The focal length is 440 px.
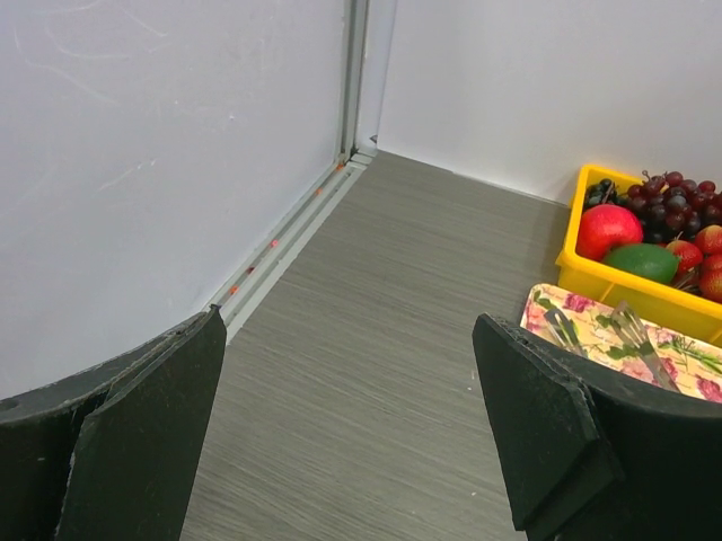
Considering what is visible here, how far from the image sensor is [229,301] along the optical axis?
538 mm

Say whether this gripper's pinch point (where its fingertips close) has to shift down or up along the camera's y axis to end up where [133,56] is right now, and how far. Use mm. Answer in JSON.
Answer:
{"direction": "up", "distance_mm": 182}

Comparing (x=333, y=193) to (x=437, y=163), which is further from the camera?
(x=437, y=163)

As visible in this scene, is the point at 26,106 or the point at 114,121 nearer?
the point at 26,106

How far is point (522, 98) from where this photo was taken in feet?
2.112

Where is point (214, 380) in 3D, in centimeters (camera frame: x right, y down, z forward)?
(-4.6, 3.4, 13.8)

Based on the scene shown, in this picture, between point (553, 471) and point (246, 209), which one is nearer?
point (553, 471)

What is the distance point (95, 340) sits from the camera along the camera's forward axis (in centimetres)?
39.1

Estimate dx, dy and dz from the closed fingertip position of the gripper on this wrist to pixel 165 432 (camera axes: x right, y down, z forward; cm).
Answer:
(-4.2, 1.9, -4.7)

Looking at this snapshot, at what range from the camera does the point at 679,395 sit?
8.2 cm

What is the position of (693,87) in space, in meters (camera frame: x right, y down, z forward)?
(0.424, -0.238, 0.561)

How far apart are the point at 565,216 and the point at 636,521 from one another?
0.668 m

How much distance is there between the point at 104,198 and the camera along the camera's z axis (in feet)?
1.146

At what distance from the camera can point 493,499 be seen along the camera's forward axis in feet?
1.204

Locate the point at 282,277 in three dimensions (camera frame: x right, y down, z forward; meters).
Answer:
(-0.094, 0.006, 0.526)

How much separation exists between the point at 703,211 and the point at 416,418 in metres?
0.467

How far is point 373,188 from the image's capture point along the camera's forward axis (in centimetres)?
67.5

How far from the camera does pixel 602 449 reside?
2.95 inches

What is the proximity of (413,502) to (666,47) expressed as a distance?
607 millimetres

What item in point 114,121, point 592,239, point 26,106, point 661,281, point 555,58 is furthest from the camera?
point 555,58

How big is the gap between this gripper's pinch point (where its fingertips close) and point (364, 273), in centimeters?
39.4

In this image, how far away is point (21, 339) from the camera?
0.323m

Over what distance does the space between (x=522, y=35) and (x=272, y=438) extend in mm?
592

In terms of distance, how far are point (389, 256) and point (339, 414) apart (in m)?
0.228

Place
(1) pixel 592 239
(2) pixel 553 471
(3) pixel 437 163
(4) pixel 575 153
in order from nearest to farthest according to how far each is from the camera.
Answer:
1. (2) pixel 553 471
2. (1) pixel 592 239
3. (4) pixel 575 153
4. (3) pixel 437 163

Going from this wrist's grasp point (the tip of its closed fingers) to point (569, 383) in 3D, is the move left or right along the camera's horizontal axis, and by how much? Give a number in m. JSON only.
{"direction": "right", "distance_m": 0.044}

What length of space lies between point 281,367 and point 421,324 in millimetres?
160
